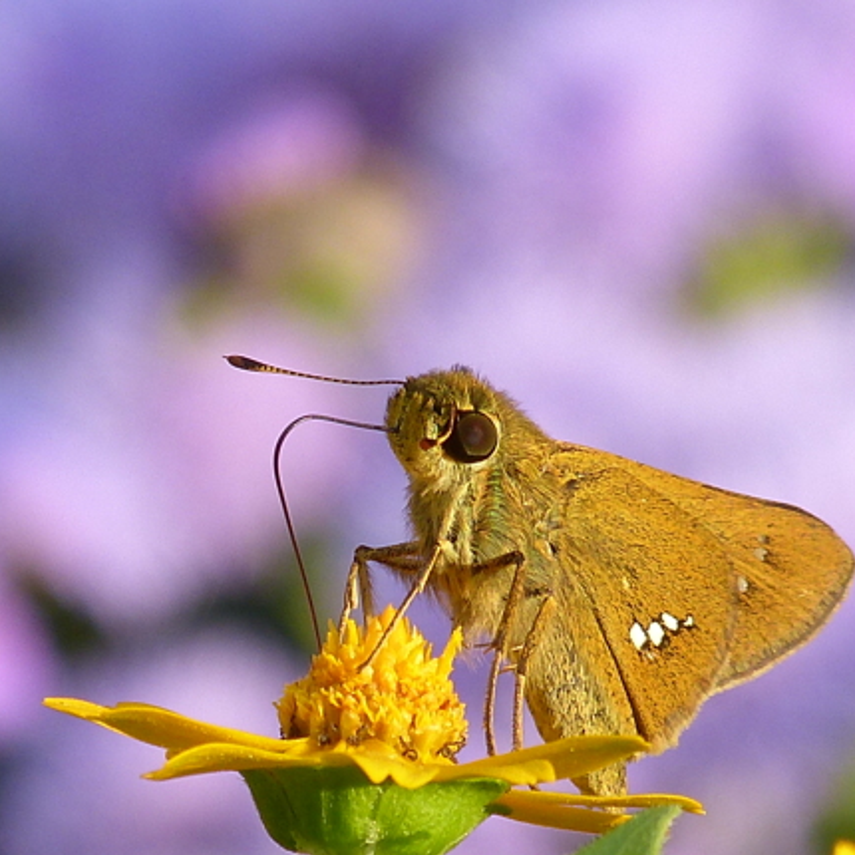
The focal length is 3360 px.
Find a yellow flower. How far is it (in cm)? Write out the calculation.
Location: (382, 732)
Opposite edges: (46, 700), (694, 804)
Span in pixels = sqrt((694 - 46)**2 + (804 - 700)**2) = 656 px
Real span ~ 2.3 cm
Distance = focal length * real span / span in pixels = 3360 * 2.3 / 656 = 11.8 cm
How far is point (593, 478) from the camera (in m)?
0.176
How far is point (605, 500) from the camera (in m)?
0.175
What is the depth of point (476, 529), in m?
0.167
